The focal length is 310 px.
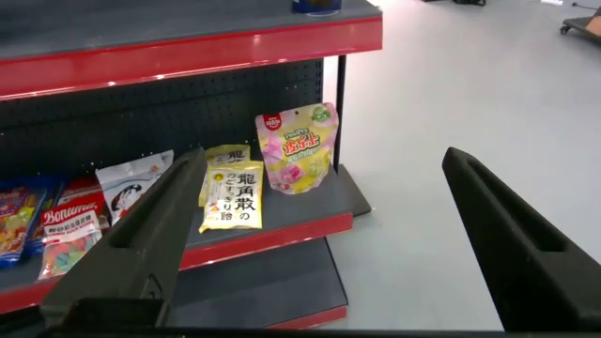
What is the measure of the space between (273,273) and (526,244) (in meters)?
1.02

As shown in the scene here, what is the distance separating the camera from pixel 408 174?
159.1 centimetres

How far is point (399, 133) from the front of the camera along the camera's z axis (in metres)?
1.79

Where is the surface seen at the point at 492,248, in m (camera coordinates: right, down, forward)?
(0.058, 0.024, 0.094)

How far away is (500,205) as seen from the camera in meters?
0.10

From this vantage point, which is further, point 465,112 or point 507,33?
point 507,33

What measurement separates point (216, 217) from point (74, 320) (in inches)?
24.65

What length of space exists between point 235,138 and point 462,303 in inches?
40.05

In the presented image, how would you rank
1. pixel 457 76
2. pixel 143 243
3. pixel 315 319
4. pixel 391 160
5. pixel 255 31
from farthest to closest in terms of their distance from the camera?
1. pixel 457 76
2. pixel 391 160
3. pixel 315 319
4. pixel 255 31
5. pixel 143 243

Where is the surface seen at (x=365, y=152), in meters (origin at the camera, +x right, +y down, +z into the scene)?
(0.349, -0.097, 1.689)

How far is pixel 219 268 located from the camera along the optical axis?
3.427 ft

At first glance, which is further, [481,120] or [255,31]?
[481,120]

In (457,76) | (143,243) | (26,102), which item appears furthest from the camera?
(457,76)

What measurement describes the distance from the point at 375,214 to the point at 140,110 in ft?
3.45

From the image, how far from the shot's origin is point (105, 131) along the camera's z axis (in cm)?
74.1

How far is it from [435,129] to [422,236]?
75.5cm

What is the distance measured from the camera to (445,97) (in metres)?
2.02

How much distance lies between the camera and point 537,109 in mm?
1968

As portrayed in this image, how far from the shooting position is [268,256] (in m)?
1.08

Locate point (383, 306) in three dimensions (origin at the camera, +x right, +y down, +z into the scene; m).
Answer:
(0.299, 0.498, 1.136)

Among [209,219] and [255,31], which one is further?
[209,219]

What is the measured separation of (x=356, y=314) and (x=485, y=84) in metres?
1.83

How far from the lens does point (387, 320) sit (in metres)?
1.11
